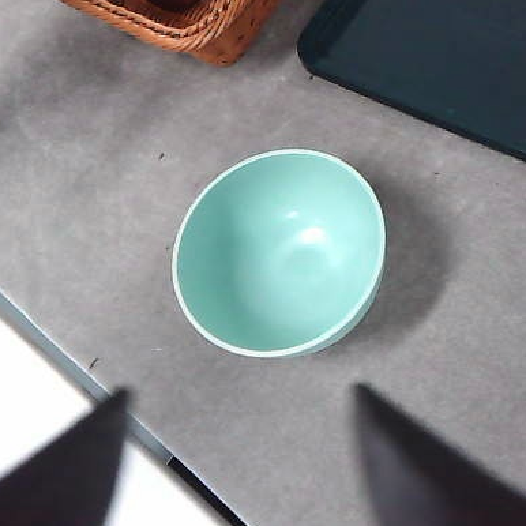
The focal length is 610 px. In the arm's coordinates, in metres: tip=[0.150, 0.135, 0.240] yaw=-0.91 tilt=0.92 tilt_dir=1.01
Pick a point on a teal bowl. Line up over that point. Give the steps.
Teal bowl: pixel (280, 245)
Spot straight below the gripper: (419, 507)
Error right in the image ≈ -0.061 m
Error up in the image ≈ 0.148 m
Image right, in the arm's axes = (cos(yaw), sin(yaw)) = (cos(-0.91), sin(-0.91)) = (0.614, -0.790)
Image up, in the arm's axes = (-sin(yaw), cos(yaw)) = (0.790, 0.614)
Move = error right * image right + error up * image up = -0.061 * (0.614, -0.790) + 0.148 * (0.790, 0.614) = (0.079, 0.139) m
Target = tip + move = (0.150, 0.135) + (0.079, 0.139) = (0.229, 0.274) m
Length of the move = sqrt(0.079^2 + 0.139^2) = 0.160 m
Already lined up (within 0.02 m)? 0.160 >= 0.02, so no
